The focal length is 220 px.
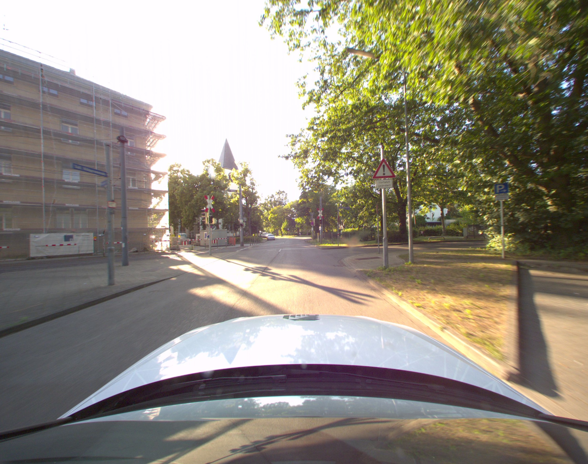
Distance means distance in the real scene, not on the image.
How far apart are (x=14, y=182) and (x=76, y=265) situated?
12.2m

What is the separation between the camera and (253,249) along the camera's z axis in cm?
2099

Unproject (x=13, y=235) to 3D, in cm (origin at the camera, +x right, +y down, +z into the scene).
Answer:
(-2227, 35, 1719)

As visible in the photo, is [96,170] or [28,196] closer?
[96,170]

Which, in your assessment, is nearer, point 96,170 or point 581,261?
point 96,170

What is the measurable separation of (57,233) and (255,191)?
108 ft

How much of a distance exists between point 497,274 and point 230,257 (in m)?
13.4

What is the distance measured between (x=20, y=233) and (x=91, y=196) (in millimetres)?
5256

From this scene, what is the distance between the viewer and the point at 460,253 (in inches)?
425

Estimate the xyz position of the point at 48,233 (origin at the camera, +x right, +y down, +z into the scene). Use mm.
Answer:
(-19477, 252, 17162)

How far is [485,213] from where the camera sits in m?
10.8

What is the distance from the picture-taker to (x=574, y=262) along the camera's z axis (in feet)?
23.9

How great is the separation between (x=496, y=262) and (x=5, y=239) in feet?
101

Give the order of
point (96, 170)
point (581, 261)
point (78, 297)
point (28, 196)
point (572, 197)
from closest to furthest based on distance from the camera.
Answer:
1. point (78, 297)
2. point (96, 170)
3. point (581, 261)
4. point (572, 197)
5. point (28, 196)

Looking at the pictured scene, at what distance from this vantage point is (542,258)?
8146 millimetres

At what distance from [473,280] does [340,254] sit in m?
8.77

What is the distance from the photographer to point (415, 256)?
35.2 feet

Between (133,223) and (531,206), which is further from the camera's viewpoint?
(133,223)

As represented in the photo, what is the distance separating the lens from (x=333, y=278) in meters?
7.25

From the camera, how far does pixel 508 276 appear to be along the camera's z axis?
235 inches

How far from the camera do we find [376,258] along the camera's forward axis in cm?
1116

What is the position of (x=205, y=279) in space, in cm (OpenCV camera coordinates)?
(-335, 175, 798)

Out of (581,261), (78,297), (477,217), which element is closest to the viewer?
(78,297)
